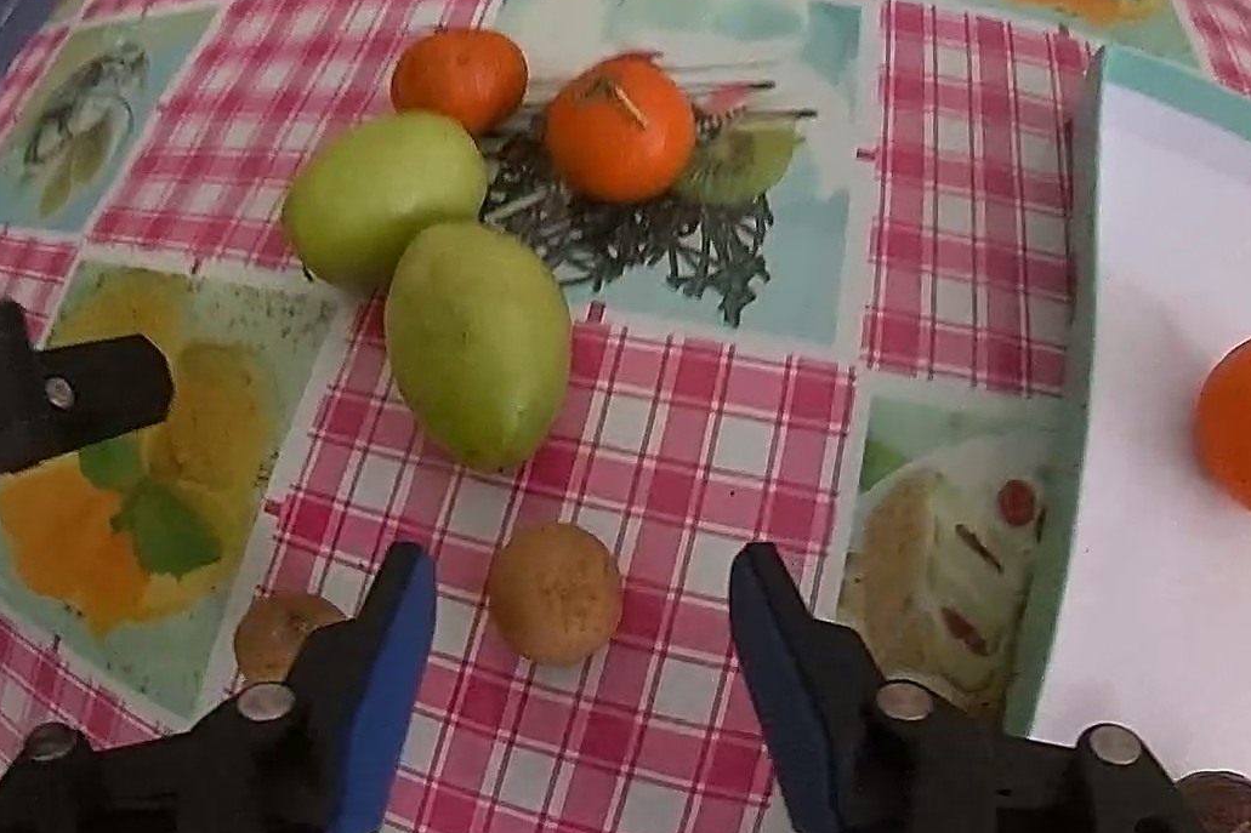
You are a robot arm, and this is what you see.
- Vertical direction only, in the image: which way is the shallow mint-rimmed tray located at (1161, 628) from the orange located at (623, 125), up or down?
Options: down | up
- down
- hey, in this photo is the orange located at (623, 125) on the left or right side of the shallow mint-rimmed tray located at (1161, 628)?
Options: right | left
- left
- Check this for me: is the orange located at (623, 125) wider than 20 millimeters?
Options: No | Yes
- Yes
